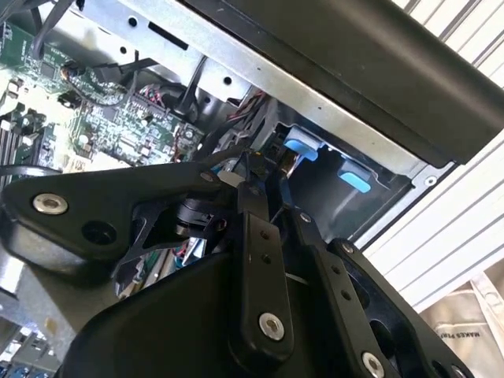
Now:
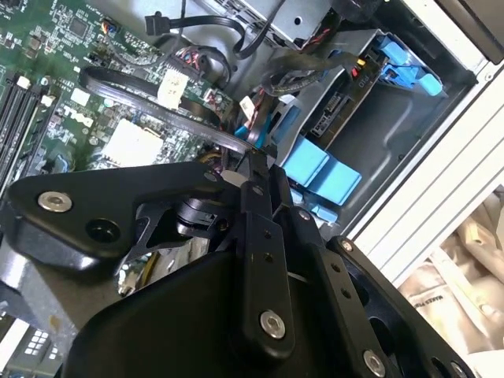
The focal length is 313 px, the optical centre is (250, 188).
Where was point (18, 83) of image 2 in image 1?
[1, 126]
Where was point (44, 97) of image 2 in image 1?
[24, 137]
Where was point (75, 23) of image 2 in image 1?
[44, 66]
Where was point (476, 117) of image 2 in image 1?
out of view
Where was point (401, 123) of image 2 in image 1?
[352, 198]
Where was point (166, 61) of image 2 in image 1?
[131, 99]
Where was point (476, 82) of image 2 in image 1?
[413, 186]
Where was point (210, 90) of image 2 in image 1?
[179, 126]
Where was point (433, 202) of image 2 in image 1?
[458, 238]
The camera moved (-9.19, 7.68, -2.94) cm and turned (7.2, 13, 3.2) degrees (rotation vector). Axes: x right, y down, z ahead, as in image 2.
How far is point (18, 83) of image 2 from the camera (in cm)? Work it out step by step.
In image 1: (1, 126)
Lens distortion: small
Corrected for the turn = (1, 126) rotated by (-7.2, -13, -3.2) degrees = (-140, 175)
Parallax in x = -140 - 18 = -158 px
Pixels from centre = -140 - 250 = -390 px
Depth = (focal length · move right - pixels from centre · move ahead) / parallax = (313 · (-9.19) - (-390) · (-2.94)) / (-158) = (-2876.47 - 1146.6) / (-158) = -4023.07 / (-158) = 25.5 cm
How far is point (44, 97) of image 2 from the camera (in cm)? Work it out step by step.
In image 1: (24, 137)
Lens distortion: small
Corrected for the turn = (24, 137) rotated by (-7.2, -13, -3.2) degrees = (-106, 188)
Parallax in x = -106 - 44 = -150 px
Pixels from centre = -106 - 250 = -356 px
Depth = (focal length · move right - pixels from centre · move ahead) / parallax = (313 · (-9.19) - (-356) · (-2.94)) / (-150) = (-2876.47 - 1046.64) / (-150) = -3923.11 / (-150) = 26.2 cm
